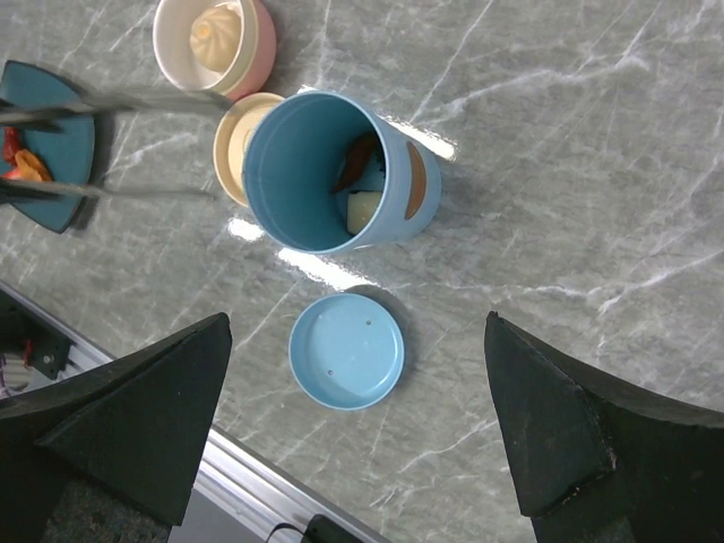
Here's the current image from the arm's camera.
Prompt: Does aligning the hand with the pink-beige bowl seen at <247, 74> involve moving right?
A. No B. Yes
Response: A

Prompt: Could you estimate how far the blue lid seen at <345, 342> is from the fingertips of the gripper?
A. 19.9 inches B. 12.0 inches
Response: B

Prompt: How far past the fingertips, in the pointing direction, is the pink-beige bowl seen at <247, 74>?
A. 13.1 inches B. 26.1 inches C. 52.1 inches D. 104.0 inches
Response: A

